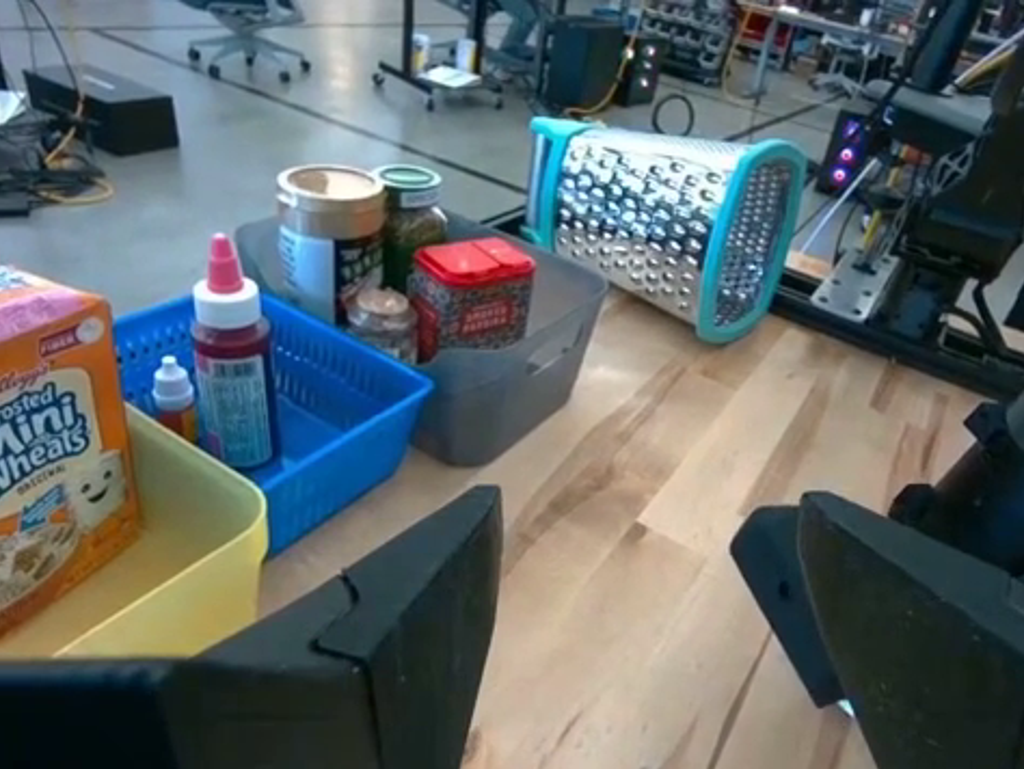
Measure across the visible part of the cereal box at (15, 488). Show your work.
Real span ~ 13.4 cm
Endpoints: (15, 271), (15, 625)
Span in pixels = 625 - 271 = 354 px
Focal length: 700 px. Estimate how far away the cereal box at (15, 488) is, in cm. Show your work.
Distance = focal length * real span / span in pixels = 700 * 13.4 / 354 = 26.5 cm
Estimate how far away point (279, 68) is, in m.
3.88
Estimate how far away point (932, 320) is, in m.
0.59
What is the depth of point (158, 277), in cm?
202.8
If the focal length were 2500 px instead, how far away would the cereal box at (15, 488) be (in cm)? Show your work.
Distance = focal length * real span / span in pixels = 2500 * 13.4 / 354 = 94.6 cm
